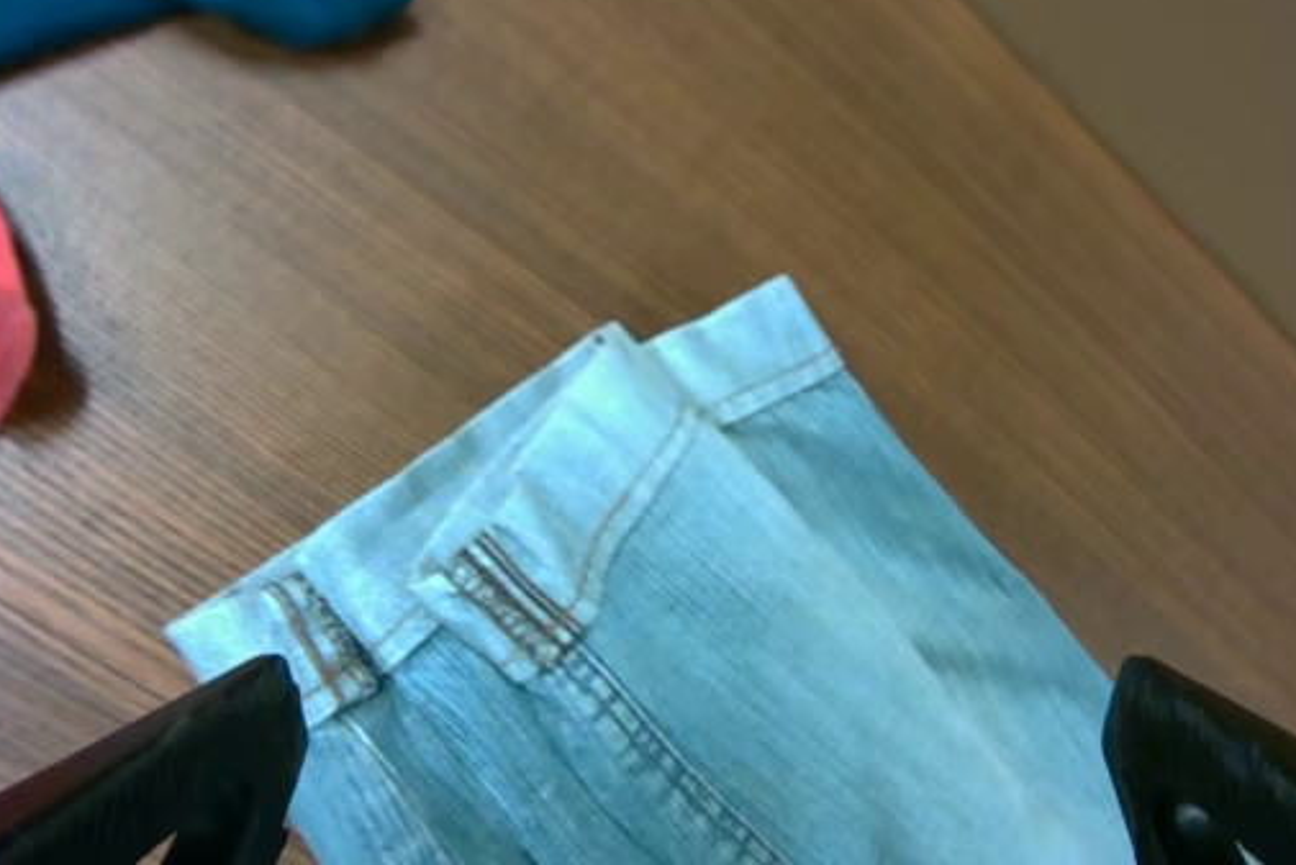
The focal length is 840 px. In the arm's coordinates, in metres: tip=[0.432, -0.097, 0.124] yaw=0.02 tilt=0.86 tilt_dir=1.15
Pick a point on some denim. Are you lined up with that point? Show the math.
Denim: at (663, 637)
Spot straight below the gripper: (502, 679)
Error right in the picture ≈ 0.038 m
Error up in the picture ≈ 0.010 m
Picture right, in the arm's axes = (cos(yaw), sin(yaw)) = (cos(0.02), sin(0.02)) = (1.000, 0.020)
Picture up, in the arm's axes = (-sin(yaw), cos(yaw)) = (-0.020, 1.000)
Move = error right * picture right + error up * picture up = 0.038 * (1.000, 0.020) + 0.010 * (-0.020, 1.000) = (0.038, 0.011) m
New position = tip + move = (0.432, -0.097) + (0.038, 0.011) = (0.470, -0.086) m
Distance to move = sqrt(0.038^2 + 0.011^2) = 0.040 m
Lined up (within 0.02 m)? 0.040 >= 0.02, so no
